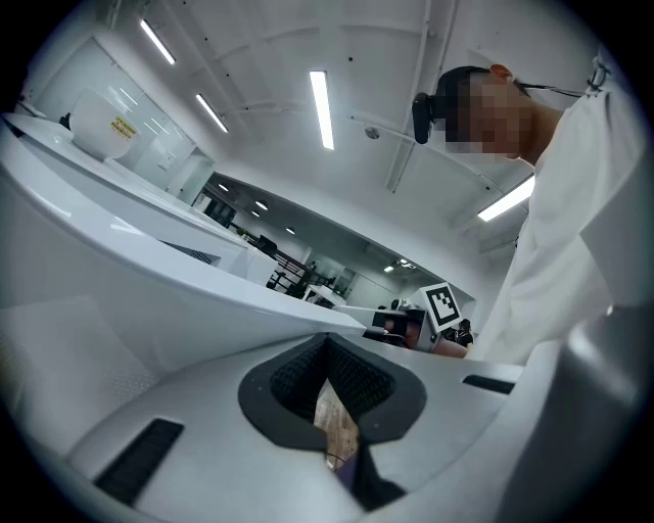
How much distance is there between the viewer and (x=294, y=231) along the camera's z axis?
493.7cm

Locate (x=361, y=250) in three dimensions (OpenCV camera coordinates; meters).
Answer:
(1.098, -0.251, 4.699)

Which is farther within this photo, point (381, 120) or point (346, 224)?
point (346, 224)

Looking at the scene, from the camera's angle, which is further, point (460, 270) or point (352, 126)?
point (460, 270)

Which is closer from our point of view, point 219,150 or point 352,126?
point 352,126

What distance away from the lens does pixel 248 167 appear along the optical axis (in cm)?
385.9

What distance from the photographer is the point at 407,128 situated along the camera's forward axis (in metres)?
1.71

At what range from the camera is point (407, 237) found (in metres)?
3.02

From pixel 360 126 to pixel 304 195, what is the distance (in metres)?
1.90

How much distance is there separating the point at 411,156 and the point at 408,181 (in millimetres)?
618

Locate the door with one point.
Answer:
[153, 282]

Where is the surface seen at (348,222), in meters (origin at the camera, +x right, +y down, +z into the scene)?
(0.499, -0.791, 3.247)

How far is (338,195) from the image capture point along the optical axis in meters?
3.33

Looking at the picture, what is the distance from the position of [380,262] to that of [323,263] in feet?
5.86

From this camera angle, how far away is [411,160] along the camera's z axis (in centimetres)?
225.8

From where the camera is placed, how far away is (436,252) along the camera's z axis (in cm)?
286.7

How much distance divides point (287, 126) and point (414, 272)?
17.629ft

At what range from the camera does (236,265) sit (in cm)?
25.8
